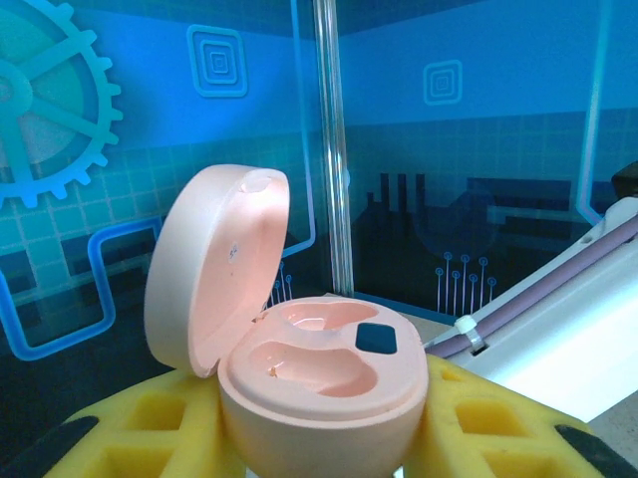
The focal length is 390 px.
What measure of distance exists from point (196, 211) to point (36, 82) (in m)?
0.580

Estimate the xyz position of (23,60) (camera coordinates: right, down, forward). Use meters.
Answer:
(-0.367, -0.221, 0.477)

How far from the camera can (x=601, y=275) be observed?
0.549 feet

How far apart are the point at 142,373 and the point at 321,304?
64.6 cm

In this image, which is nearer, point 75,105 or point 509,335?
point 509,335

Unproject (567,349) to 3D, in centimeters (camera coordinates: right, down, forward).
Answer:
(10.0, 4.5, 15.5)

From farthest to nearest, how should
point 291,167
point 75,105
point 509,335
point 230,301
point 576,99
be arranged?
point 291,167 > point 576,99 > point 75,105 > point 509,335 > point 230,301

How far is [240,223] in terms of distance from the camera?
0.087 m

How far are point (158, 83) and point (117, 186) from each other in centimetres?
17.6

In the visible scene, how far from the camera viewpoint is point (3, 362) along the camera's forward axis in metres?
0.493

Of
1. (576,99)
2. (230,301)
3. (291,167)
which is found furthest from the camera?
(291,167)

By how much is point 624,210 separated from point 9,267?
2.043ft

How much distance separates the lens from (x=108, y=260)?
578mm

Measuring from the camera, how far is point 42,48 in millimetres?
490

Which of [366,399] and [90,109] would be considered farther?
[90,109]

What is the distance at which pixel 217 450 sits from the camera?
0.062m

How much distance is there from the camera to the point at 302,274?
911 mm

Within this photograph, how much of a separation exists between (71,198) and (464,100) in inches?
26.22

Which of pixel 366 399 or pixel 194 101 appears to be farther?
pixel 194 101

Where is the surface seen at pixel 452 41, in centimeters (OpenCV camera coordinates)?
(24.0, -35.6, 69.5)

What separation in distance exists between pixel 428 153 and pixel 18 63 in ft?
2.191

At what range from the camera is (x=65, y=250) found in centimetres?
53.3

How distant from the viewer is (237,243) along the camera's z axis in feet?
0.287
